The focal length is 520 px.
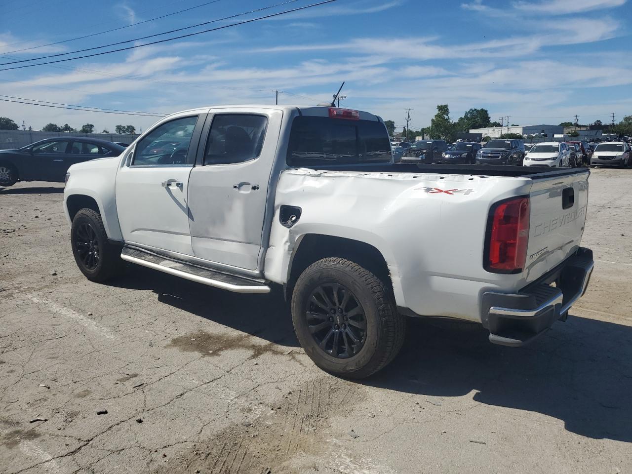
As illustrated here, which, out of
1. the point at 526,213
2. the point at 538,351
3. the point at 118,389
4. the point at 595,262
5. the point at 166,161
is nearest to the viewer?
the point at 526,213

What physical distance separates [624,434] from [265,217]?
275 centimetres

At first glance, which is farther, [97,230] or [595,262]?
[595,262]

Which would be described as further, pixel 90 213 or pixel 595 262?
pixel 595 262

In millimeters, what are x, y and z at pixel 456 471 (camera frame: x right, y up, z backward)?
(729, -1216, -2699)

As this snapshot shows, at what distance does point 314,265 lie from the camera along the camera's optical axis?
370cm

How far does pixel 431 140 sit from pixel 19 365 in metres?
33.0

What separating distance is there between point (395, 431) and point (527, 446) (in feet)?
2.41

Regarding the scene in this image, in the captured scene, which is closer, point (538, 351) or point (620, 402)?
point (620, 402)

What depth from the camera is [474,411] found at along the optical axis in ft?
10.9

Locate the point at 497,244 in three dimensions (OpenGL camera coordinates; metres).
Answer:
(1.03, -0.04, -2.95)

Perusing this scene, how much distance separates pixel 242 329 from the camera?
15.4 ft

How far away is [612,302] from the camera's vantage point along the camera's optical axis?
5.38 m

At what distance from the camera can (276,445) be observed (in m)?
2.93

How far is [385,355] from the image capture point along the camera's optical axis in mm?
3457

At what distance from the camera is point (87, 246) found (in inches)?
238

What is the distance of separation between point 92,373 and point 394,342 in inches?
86.5

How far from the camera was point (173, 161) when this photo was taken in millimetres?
4988

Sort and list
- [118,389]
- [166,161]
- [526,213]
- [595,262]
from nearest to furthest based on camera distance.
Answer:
[526,213] < [118,389] < [166,161] < [595,262]

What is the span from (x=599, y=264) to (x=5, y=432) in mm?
6837

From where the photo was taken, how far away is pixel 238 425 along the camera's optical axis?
10.3 feet

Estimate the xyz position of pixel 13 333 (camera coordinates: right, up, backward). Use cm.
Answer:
(-263, -84, -453)

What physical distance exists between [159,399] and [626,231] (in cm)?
902
